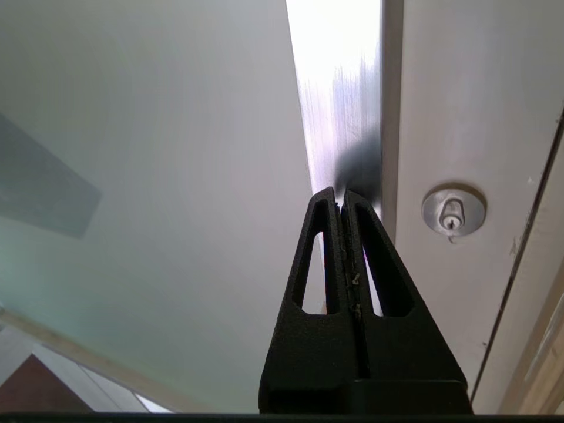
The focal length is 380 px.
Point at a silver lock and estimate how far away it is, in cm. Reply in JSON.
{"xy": [453, 210], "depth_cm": 30.0}
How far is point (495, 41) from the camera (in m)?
0.227
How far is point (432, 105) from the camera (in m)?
0.262
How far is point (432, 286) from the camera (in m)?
0.363
